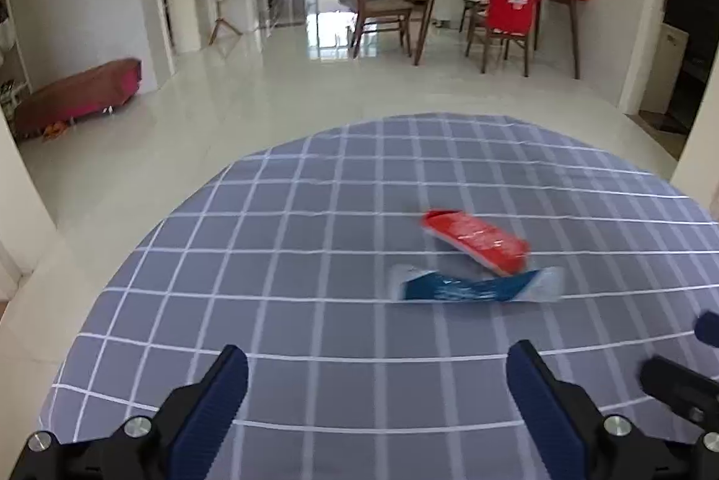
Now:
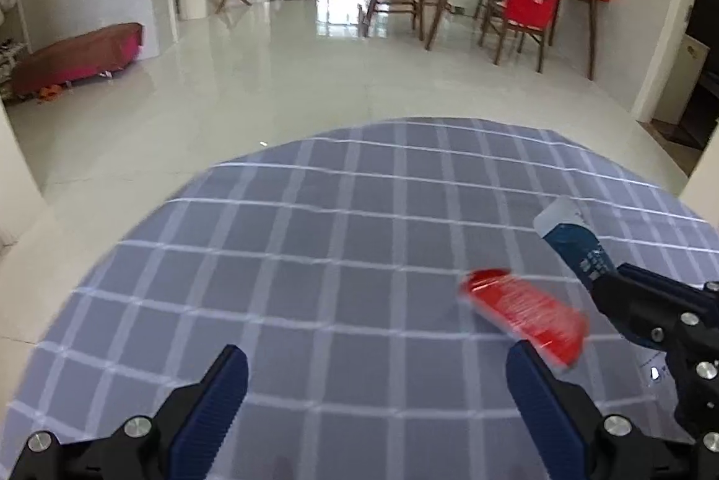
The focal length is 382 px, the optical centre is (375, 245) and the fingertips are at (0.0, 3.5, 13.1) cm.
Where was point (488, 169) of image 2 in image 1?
[449, 148]
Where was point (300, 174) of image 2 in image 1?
[302, 162]
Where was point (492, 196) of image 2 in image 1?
[452, 167]
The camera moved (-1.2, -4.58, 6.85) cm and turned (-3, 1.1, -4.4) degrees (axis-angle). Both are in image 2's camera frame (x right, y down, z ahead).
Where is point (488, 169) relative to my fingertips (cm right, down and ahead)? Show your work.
Match in image 1: (449, 148)
Lens distortion: small
With the camera's turn undone = (449, 148) rotated by (3, -1.1, 4.4) degrees = (450, 133)
Shift in x = 450 - 488 = -38 px
Pixels from centre = 450 - 375 = 75 px
Depth = (focal length * move right - pixels from centre * move ahead) / shift = (382 * (-1.2) - 75 * 6.85) / (-38) = (-458.4 - 513.75) / (-38) = -972.15 / (-38) = 25.6 cm
Right of the camera: about 7.9 cm
Down from the camera: about -5.3 cm
From the fingertips = (right, down, depth) - fingertips = (7.9, -5.3, 25.6) - (0.0, 3.5, 13.1) = (7.9, -8.8, 12.5) cm
If I closed now, would that point be between the fingertips? no
